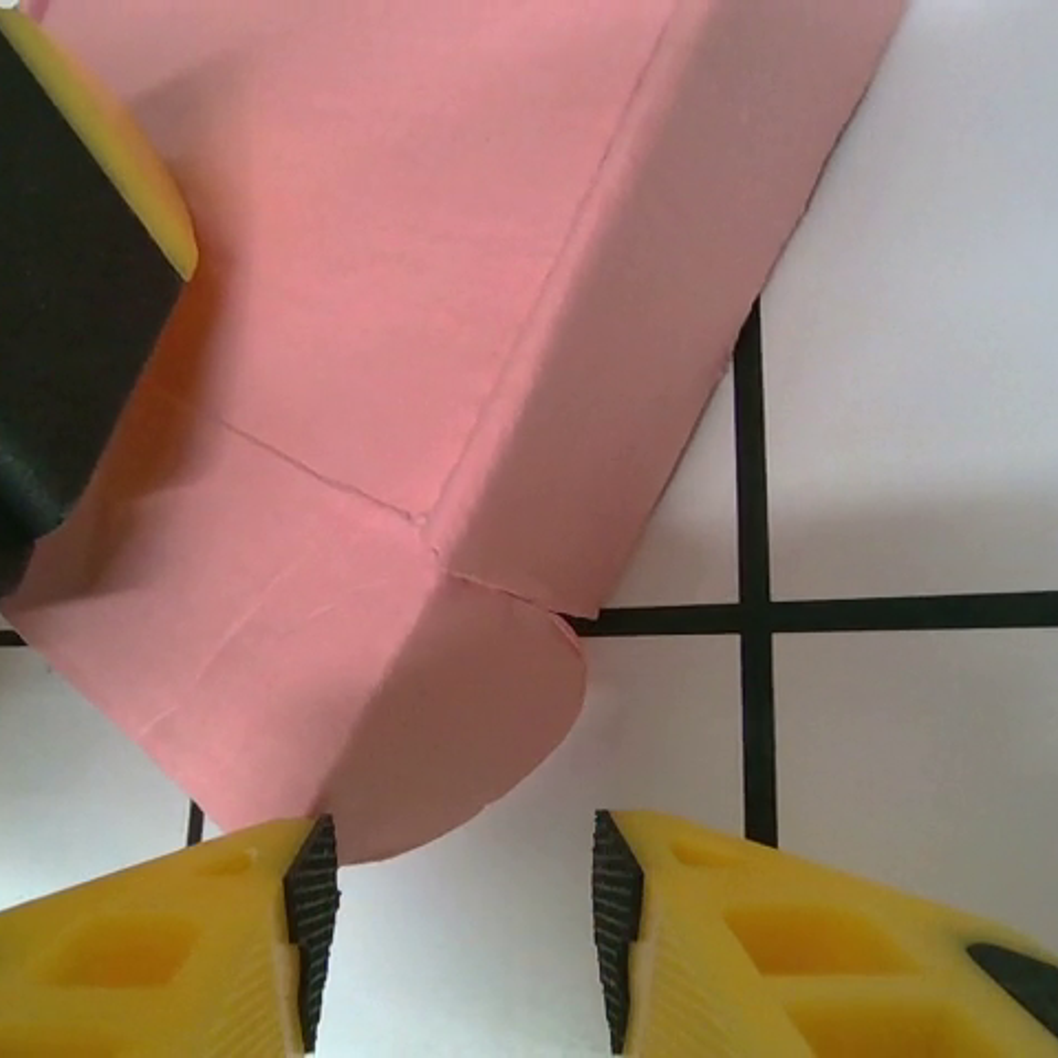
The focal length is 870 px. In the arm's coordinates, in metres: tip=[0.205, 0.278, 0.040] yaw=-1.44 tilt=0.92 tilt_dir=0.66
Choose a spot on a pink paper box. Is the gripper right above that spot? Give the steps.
Pink paper box: at (499, 221)
Where the gripper would land: (587, 845)
Error right in the picture ≈ 0.016 m (measured in the arm's xy plane; from this camera angle, the point appears left of the landing spot)
Error up in the picture ≈ 0.066 m
Picture right, in the arm's axes = (cos(yaw), sin(yaw)) = (cos(-1.44), sin(-1.44)) = (0.130, -0.991)
Picture up, in the arm's axes = (-sin(yaw), cos(yaw)) = (0.991, 0.130)
Move = error right × picture right + error up × picture up = 0.016 × (0.130, -0.991) + 0.066 × (0.991, 0.130) = (0.067, -0.007) m
Goal = tip + move = (0.205, 0.278) + (0.067, -0.007) = (0.272, 0.271) m
Length of the move = √(0.067² + (-0.007)²) = 0.067 m
Lined up (within 0.02 m)? 0.067 ≥ 0.02, so no
